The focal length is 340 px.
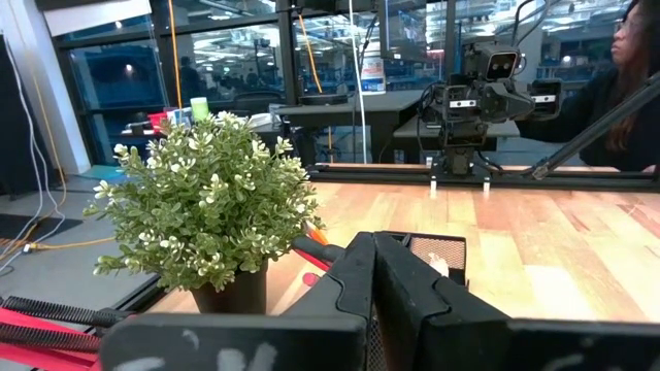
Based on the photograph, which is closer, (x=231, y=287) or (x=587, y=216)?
(x=231, y=287)

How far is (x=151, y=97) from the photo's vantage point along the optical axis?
146.70 inches

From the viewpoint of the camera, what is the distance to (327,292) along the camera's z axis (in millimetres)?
65

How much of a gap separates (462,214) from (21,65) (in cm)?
465.0

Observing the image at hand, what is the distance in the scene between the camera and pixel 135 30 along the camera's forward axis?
11.769 ft

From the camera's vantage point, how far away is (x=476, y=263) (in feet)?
1.45

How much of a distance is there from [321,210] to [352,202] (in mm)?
72

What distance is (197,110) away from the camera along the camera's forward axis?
2.59 meters

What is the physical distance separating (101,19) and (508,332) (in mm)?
4841

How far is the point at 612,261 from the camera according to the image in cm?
42.3

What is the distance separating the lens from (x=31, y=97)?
3.51 metres

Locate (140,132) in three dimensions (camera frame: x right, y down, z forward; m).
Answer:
(-1.535, -0.457, 2.644)

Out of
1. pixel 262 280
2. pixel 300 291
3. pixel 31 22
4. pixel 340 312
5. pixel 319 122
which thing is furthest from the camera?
pixel 31 22

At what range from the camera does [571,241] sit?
0.48 metres

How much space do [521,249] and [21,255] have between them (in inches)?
133.78

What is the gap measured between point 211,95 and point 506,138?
10.426 feet

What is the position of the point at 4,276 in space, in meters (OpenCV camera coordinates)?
(-2.256, 0.598, 2.274)

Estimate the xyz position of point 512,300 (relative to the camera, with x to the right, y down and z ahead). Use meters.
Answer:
(0.197, 0.122, 0.365)

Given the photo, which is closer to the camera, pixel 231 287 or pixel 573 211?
pixel 231 287

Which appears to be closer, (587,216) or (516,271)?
(516,271)

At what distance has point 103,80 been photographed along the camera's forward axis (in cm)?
382.4

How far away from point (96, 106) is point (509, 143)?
14.894ft

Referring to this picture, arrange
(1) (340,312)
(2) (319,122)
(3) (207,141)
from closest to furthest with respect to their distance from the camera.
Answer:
(1) (340,312), (3) (207,141), (2) (319,122)
